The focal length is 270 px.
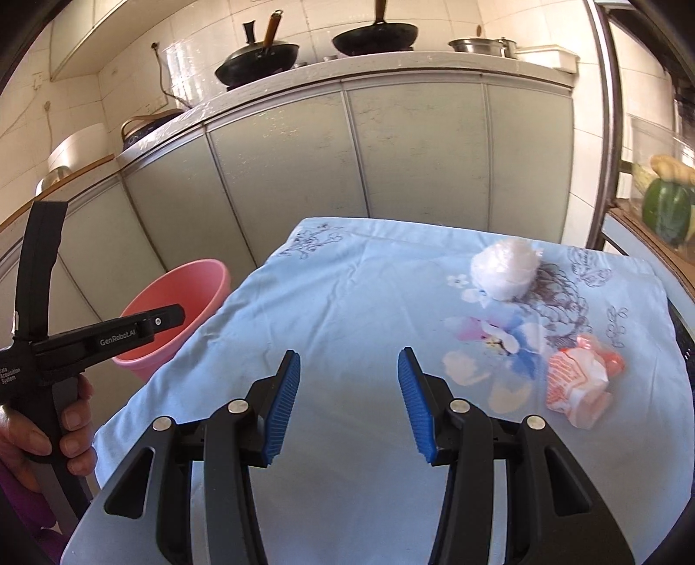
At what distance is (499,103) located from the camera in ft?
1.784

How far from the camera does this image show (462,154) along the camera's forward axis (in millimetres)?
655

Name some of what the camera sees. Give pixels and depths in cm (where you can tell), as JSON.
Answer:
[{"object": "steel pot", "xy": [478, 43]}, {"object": "light blue floral cloth", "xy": [347, 304], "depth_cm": 26.5}]

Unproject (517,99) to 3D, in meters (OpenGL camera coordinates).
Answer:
(0.503, 0.556, -0.526)

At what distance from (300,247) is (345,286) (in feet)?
0.326

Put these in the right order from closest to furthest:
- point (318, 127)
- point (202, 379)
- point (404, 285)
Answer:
point (202, 379), point (404, 285), point (318, 127)

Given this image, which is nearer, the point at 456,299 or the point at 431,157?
the point at 456,299

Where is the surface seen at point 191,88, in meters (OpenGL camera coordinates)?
(-0.781, 0.985, -0.877)

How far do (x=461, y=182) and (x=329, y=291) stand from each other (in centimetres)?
64.2

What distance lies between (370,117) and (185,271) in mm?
572

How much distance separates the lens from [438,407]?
3.05 inches

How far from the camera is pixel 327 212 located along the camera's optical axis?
0.766 m

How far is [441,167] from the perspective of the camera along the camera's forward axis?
683 millimetres

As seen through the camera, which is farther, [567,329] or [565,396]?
[567,329]

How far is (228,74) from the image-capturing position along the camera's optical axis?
639 mm

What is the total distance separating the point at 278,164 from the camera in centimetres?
66.8

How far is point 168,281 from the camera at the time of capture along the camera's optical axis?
39.5 centimetres

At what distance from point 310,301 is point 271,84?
59.9cm
